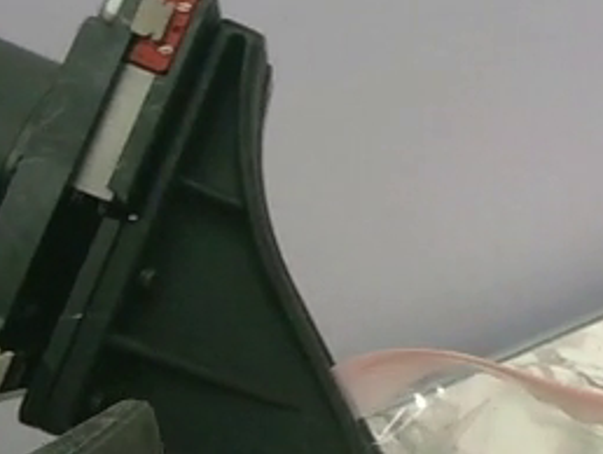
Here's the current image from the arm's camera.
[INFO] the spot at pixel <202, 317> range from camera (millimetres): 215
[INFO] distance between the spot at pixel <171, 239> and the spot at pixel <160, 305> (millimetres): 15
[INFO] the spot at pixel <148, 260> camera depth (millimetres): 210
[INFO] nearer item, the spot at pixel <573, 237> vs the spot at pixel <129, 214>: spot at pixel <129, 214>
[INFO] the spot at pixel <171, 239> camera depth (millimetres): 214
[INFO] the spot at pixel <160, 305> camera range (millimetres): 213
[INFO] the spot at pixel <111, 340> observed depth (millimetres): 205
